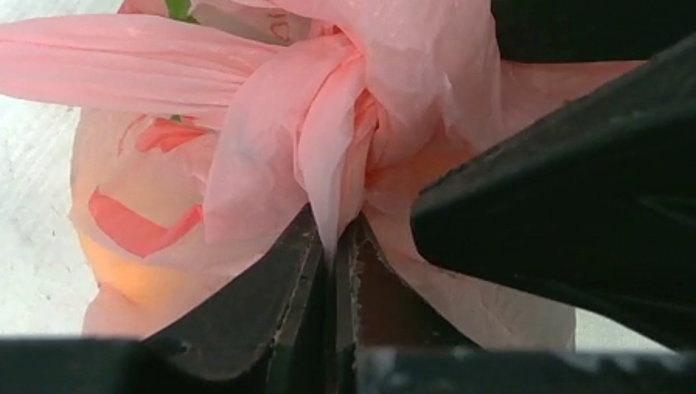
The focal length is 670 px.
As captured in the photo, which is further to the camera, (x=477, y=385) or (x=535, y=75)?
(x=535, y=75)

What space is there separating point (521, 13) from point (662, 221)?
0.198 feet

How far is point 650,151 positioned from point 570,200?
0.014 metres

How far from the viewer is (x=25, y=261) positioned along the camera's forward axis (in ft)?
0.964

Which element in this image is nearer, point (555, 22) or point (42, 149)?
point (555, 22)

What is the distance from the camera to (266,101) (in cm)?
12.7

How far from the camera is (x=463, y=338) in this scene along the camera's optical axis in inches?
3.14

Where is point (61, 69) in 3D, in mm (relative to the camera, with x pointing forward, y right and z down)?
(164, -70, -32)

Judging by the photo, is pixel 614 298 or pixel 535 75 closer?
pixel 614 298

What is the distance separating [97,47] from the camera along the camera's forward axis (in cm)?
15.8

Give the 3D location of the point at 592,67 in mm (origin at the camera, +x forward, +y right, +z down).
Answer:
(128, 48, -25)

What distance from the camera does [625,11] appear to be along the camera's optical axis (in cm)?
11.6

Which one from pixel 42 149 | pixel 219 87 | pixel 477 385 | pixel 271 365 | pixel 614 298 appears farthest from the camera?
pixel 42 149

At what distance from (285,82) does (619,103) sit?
6.8 cm

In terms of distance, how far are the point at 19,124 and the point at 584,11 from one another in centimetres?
25.4

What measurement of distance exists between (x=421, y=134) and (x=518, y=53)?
25 mm

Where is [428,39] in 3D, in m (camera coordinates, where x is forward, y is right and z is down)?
(0.118, 0.014, -0.028)

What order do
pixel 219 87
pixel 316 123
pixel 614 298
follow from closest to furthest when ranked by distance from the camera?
pixel 614 298 → pixel 316 123 → pixel 219 87

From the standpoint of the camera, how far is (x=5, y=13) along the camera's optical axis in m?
0.290

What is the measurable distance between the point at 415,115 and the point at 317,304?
42mm

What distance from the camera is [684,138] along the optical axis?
65 millimetres

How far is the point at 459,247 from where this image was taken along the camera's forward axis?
9.9cm

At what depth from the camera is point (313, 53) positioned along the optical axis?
0.410 feet
